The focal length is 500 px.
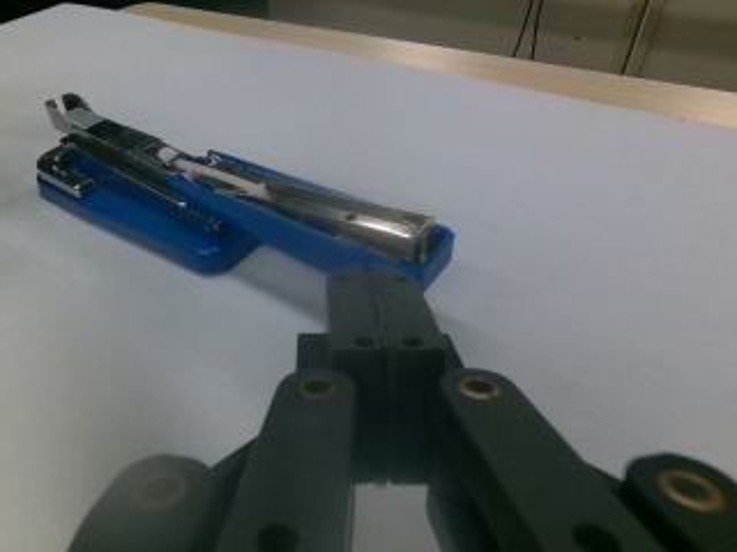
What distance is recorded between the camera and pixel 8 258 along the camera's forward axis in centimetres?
20.5

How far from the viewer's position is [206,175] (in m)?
0.193

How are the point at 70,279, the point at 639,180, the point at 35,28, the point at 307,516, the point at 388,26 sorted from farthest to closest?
the point at 388,26
the point at 35,28
the point at 639,180
the point at 70,279
the point at 307,516

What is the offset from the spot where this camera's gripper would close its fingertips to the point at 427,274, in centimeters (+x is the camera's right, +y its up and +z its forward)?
(1.9, 0.7, 4.0)

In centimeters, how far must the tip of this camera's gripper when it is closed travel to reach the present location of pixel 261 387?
6.3

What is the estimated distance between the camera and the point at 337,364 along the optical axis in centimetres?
7.5

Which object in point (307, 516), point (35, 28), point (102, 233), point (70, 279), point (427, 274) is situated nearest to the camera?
point (307, 516)

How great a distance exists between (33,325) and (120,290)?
34 millimetres

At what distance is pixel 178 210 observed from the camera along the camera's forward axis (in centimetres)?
20.1

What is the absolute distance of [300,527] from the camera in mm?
46

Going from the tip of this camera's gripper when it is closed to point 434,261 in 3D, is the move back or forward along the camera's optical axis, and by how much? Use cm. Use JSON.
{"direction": "forward", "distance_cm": 4.1}

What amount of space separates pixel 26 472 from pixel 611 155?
274mm

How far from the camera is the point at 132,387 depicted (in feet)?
0.516

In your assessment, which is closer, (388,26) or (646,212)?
(646,212)

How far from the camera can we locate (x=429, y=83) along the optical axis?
1.067 ft

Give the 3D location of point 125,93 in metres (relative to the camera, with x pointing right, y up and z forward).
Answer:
(-0.169, 0.128, 0.332)

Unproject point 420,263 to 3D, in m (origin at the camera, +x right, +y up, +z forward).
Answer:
(0.015, 0.004, 0.150)

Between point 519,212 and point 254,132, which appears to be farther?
point 254,132

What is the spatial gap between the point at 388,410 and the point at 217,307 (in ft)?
0.405

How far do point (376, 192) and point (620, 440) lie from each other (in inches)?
5.60

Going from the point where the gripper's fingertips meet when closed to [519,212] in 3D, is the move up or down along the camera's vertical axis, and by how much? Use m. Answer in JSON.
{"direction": "up", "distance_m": 0.034}

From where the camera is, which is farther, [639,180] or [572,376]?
[639,180]

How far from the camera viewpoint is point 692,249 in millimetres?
204

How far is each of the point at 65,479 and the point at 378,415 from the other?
112 millimetres

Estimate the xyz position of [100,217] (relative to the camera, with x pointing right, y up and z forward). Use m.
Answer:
(-0.121, 0.026, 0.214)

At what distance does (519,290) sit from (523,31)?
1282mm

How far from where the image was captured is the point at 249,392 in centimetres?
15.7
